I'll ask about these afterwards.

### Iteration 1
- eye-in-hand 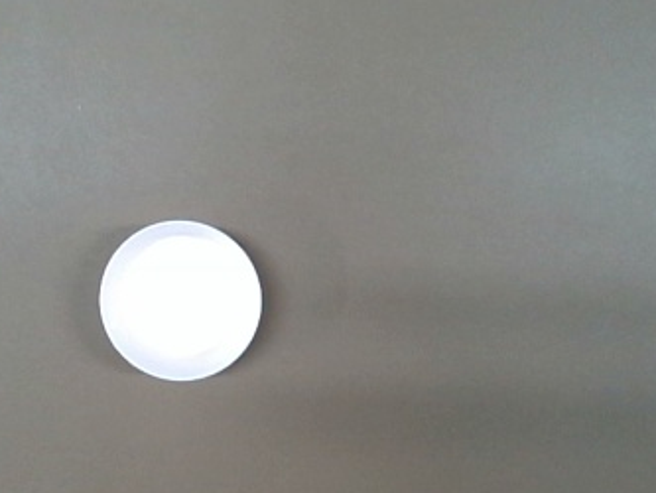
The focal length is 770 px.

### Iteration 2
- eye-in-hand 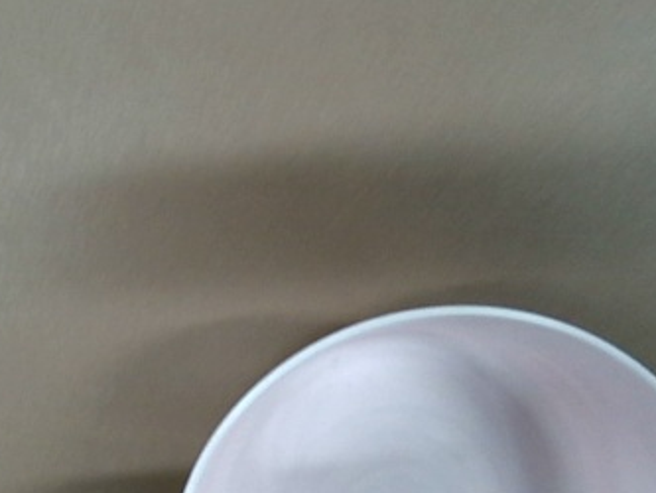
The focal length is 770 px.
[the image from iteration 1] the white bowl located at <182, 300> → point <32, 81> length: 21 cm
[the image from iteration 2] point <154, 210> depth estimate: 19 cm
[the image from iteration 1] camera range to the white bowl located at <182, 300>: 59 cm
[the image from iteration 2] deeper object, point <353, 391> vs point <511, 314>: point <353, 391>
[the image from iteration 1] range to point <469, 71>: 63 cm
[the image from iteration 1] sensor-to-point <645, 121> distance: 65 cm
